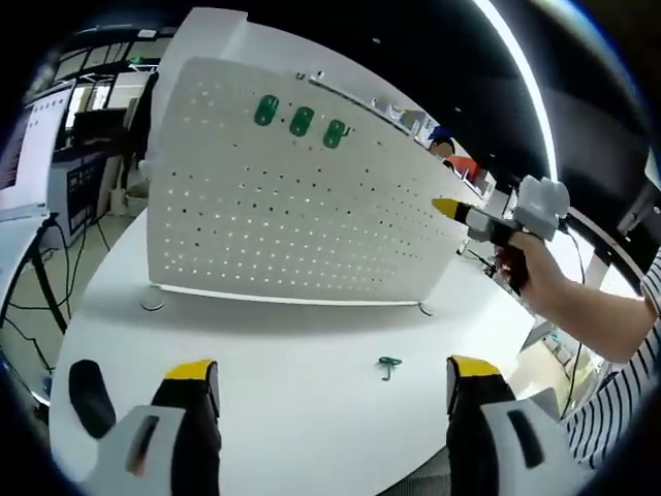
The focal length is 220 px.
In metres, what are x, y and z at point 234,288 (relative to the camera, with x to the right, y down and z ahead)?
(-0.172, 0.054, 0.360)

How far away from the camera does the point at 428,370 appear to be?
0.382 metres

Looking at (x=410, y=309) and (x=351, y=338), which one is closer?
(x=351, y=338)

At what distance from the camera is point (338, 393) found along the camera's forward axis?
0.280m

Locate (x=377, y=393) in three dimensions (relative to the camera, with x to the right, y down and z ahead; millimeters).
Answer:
(74, 218, 300)

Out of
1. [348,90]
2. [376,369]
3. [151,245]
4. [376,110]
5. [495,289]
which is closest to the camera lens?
[151,245]

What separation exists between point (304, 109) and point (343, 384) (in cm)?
40.6

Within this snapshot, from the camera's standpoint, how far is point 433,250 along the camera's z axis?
51.7 centimetres

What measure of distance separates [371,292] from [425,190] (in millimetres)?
262

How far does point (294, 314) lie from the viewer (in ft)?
1.317

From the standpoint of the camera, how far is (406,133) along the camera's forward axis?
7.790ft

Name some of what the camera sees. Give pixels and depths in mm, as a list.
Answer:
- small green hook (389, 365): 364 mm
- upright white pegboard (288, 222): 334 mm
- white counter (279, 342): 328 mm

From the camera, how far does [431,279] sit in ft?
1.935

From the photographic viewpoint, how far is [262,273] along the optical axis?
0.366 m

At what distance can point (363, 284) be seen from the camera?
480 millimetres

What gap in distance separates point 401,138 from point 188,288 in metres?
0.452

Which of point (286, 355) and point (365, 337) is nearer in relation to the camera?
point (286, 355)

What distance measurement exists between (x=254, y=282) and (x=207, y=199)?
16.8 centimetres
